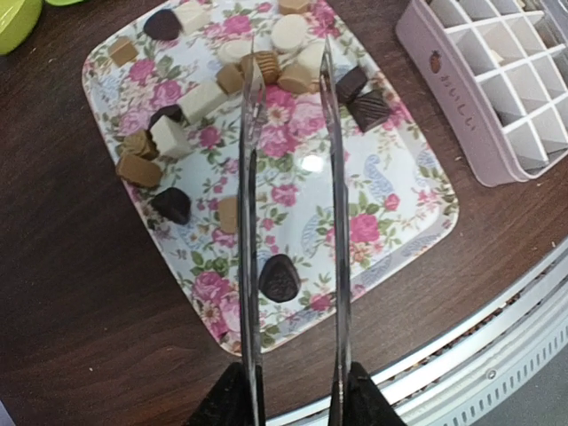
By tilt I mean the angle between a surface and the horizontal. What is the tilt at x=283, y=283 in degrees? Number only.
4

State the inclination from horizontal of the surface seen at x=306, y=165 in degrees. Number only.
1

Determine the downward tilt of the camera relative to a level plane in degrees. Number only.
88

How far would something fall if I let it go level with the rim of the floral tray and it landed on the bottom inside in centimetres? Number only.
1.2

